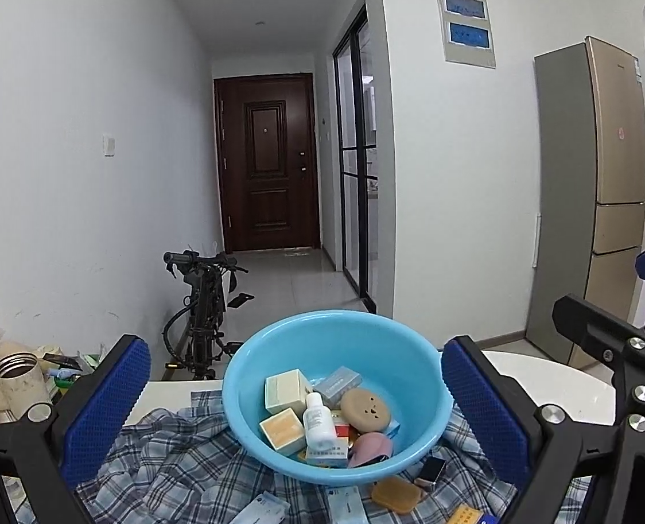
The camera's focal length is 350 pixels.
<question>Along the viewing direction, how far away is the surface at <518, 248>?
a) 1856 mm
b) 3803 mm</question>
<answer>a</answer>
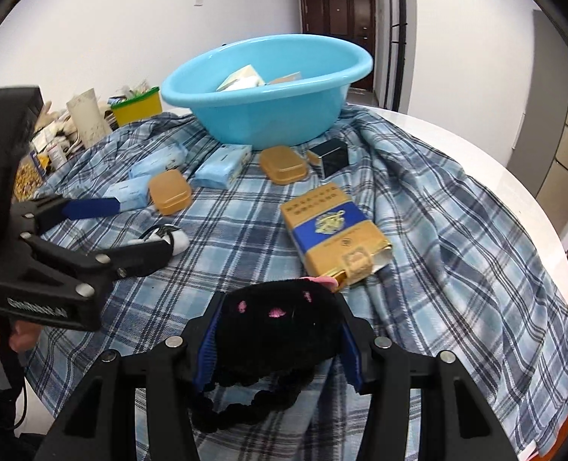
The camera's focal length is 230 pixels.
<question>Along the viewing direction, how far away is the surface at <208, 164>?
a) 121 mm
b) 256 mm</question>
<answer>b</answer>
